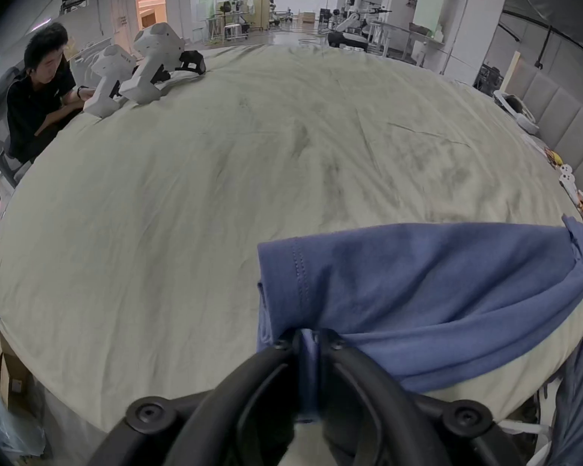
**Question:** Which is nearer to us in this shot, point (279, 223) or point (223, 81)?
**Answer:** point (279, 223)

**Question:** Compare point (185, 345) with point (172, 137): which one is closer to the camera?
**Answer:** point (185, 345)

**Question:** How much more distant from the viewpoint is point (198, 113) than point (388, 158)? Roughly is fine.
**Answer:** 0.05m

**Question:** Point (220, 63) — depth? Roughly is fine.
**Answer:** 0.47m

**Question:** Measure the straight-line distance from point (279, 223) to point (198, 113). Roughly is fine.
**Answer:** 0.24m

**Question:** Please determine how far apart point (223, 81) and point (185, 345) are. Roughly is fine.
**Answer:** 0.46m

